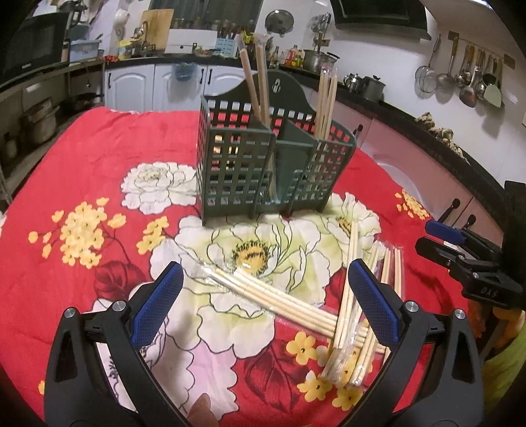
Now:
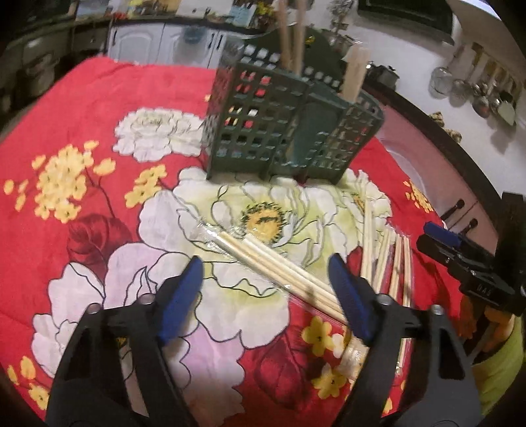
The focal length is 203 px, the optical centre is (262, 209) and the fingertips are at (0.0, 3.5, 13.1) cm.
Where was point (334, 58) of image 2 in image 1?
[303, 94]
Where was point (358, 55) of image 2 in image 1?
[325, 86]
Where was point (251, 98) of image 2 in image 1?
[226, 155]
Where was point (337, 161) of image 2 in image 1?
[319, 191]
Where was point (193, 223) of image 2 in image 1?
[193, 263]
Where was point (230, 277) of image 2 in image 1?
[225, 304]
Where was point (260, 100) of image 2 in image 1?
[234, 155]
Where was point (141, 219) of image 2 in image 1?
[152, 263]
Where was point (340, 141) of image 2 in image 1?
[316, 174]
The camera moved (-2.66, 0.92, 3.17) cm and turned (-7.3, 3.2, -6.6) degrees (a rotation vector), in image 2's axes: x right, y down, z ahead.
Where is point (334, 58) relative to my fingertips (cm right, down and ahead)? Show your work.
Match in image 1: (303, 94)
Lens distortion: too large to triangulate
Depth by eye ≈ 18.0 cm
Right of the camera ≈ 8.6 cm
Down from the camera ≈ -17.9 cm
From the fingertips = (right, down, depth) − fingertips = (8.6, -17.9, 18.0) − (0.0, 3.5, 13.1) = (8.6, -21.4, 4.9) cm
Between the fingers? no
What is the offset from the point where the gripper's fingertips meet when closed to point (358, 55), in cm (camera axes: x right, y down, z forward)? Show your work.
Match in image 1: (325, 86)
Lens distortion: too large to triangulate
Depth by eye ≈ 18.3 cm
Right of the camera ≈ 12.3 cm
Down from the camera ≈ -19.8 cm
From the fingertips = (right, down, depth) − fingertips = (12.3, -19.8, 18.3) − (0.0, 3.5, 13.1) = (12.3, -23.3, 5.2) cm
Between the fingers? no
